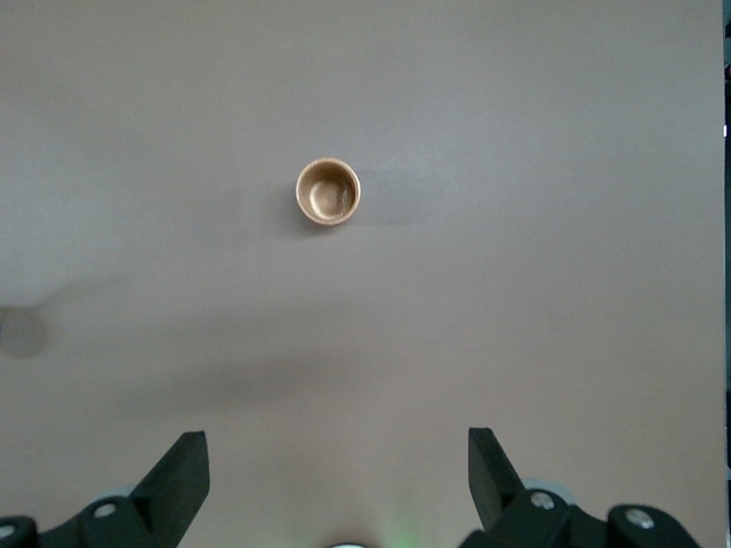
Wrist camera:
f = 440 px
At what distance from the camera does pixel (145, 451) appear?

Roughly 70.3 centimetres.

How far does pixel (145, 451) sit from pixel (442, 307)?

Roughly 52.8 centimetres.

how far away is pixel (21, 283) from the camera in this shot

Roughly 66.3 centimetres.

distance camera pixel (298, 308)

Roughly 68.8 centimetres.

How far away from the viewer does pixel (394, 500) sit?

Roughly 73.2 centimetres.

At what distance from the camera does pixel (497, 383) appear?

Roughly 71.6 centimetres.

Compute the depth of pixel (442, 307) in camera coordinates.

Roughly 69.8 centimetres.

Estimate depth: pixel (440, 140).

Roughly 66.9 centimetres.

